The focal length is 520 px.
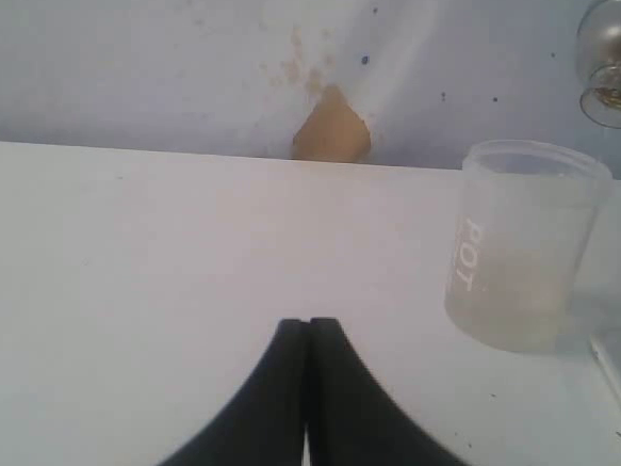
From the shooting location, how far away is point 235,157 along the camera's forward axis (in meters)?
0.675

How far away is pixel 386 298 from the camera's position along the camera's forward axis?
442mm

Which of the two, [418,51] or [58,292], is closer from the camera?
[58,292]

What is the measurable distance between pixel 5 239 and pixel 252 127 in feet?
1.060

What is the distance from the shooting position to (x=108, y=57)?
0.626 meters

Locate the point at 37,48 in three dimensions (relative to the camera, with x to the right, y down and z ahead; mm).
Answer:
(-327, -221, 619)

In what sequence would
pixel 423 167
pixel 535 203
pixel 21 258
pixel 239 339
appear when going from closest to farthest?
pixel 535 203 < pixel 239 339 < pixel 21 258 < pixel 423 167

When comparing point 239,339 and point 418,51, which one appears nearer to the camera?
point 239,339

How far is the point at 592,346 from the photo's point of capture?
0.408 meters

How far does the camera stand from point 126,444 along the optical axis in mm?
321

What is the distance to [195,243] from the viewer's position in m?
0.489

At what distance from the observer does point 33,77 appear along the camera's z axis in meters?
0.642

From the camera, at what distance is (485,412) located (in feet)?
1.167

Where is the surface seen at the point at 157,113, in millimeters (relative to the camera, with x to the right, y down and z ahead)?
(-199, -155, 673)

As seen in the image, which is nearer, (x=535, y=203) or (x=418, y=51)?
(x=535, y=203)

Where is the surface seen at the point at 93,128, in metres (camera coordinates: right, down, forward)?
(-0.288, -0.139, 0.688)

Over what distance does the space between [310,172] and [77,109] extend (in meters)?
0.314

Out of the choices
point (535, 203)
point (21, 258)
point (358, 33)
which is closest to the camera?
point (535, 203)

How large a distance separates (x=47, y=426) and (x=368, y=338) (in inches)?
8.70

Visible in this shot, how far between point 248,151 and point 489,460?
0.491m

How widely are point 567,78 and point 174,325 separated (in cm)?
53.3

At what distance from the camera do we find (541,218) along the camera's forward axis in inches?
13.48

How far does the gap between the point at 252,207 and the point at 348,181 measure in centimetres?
13.4
